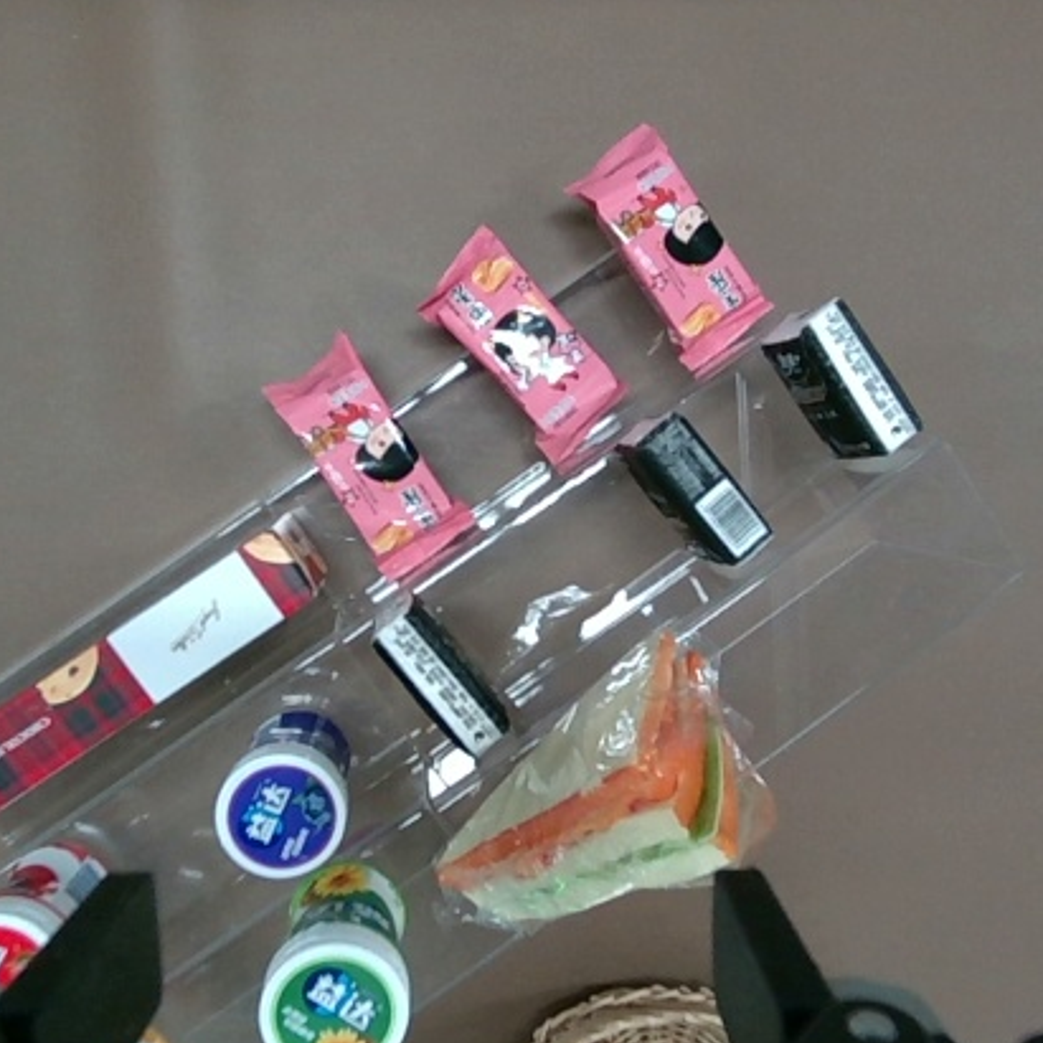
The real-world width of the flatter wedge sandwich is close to 13 cm.
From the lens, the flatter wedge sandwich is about 35 cm away.
